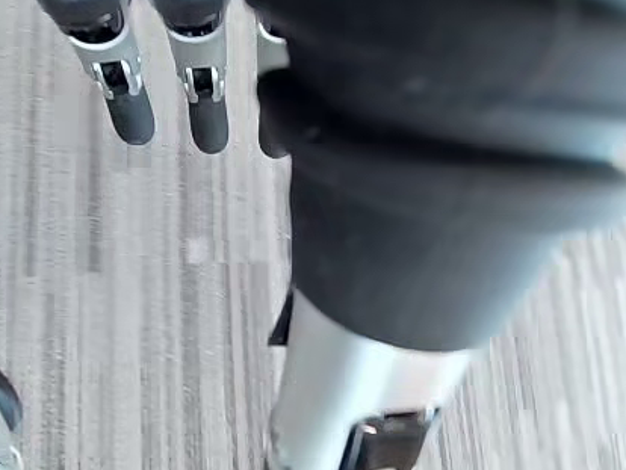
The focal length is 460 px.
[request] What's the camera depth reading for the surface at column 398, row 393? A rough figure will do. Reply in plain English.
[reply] The surface at column 398, row 393 is at a depth of 8 cm.
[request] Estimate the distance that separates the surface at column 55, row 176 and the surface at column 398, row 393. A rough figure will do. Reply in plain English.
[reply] Going straight from the surface at column 55, row 176 to the surface at column 398, row 393 covers 57 cm.
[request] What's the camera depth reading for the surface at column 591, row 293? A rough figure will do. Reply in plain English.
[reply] From the viewpoint of this photo, the surface at column 591, row 293 is 113 cm away.
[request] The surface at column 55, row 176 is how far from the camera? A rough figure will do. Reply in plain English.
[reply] From the lens, the surface at column 55, row 176 is about 53 cm away.
